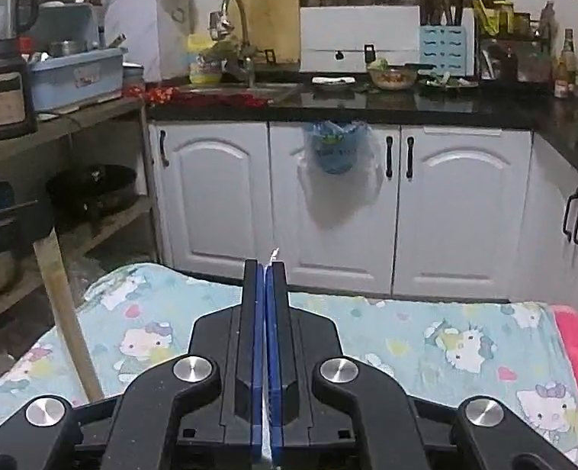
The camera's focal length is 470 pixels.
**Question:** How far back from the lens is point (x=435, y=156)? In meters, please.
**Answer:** Point (x=435, y=156) sits about 1.34 m away.

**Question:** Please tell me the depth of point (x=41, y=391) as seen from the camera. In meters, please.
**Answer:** The depth is 0.54 m.

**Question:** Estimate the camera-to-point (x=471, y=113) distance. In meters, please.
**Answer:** Depth: 1.27 m.

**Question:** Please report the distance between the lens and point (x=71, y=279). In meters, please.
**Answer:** Somewhere near 1.22 m.

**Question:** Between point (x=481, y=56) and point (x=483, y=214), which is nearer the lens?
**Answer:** It's point (x=483, y=214).

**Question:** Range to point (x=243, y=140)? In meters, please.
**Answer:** Around 1.47 m.

